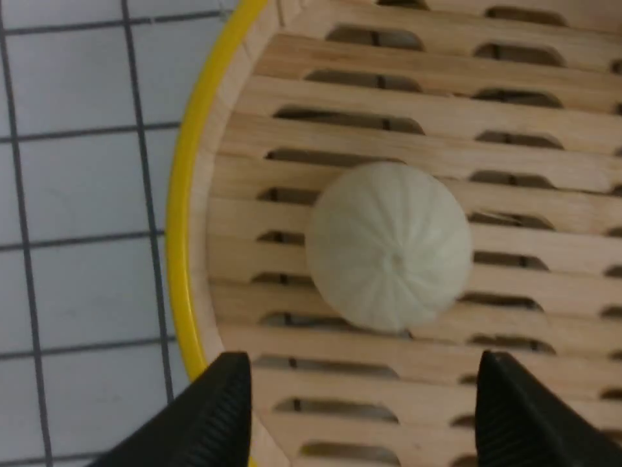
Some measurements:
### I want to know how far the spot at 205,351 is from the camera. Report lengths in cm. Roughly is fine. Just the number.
18

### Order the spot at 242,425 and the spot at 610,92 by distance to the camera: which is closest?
spot at 242,425

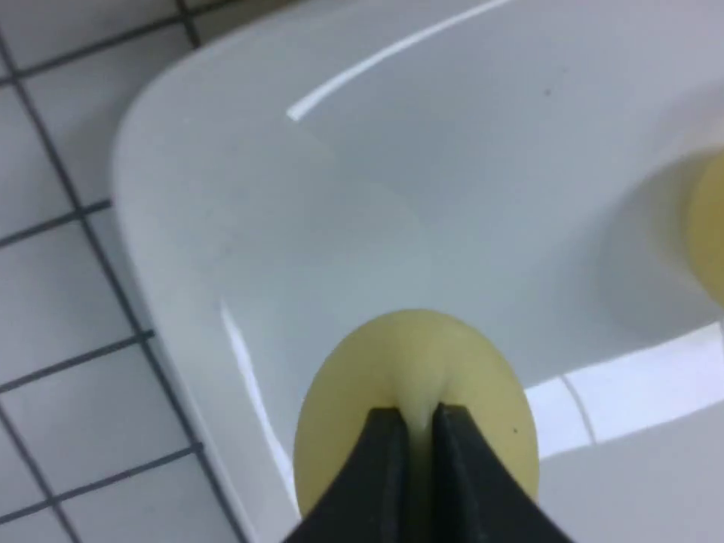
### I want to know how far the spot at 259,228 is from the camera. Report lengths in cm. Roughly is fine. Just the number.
21

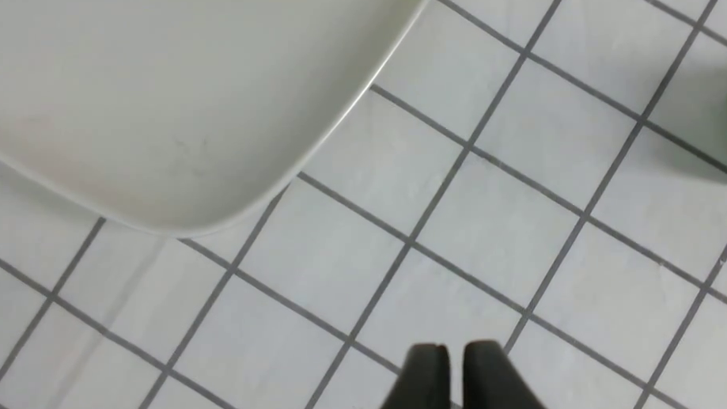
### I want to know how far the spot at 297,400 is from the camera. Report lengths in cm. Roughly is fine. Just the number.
25

